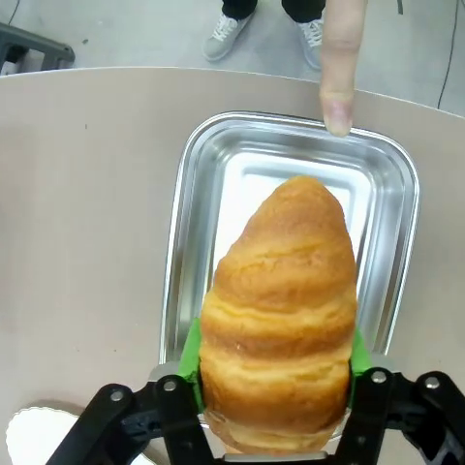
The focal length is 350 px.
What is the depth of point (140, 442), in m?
0.09
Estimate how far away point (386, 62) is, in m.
1.05
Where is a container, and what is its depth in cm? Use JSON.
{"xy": [239, 155], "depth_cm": 22.4}
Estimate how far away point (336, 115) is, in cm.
16.1
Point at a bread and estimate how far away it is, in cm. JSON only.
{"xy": [280, 305], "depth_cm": 10.4}
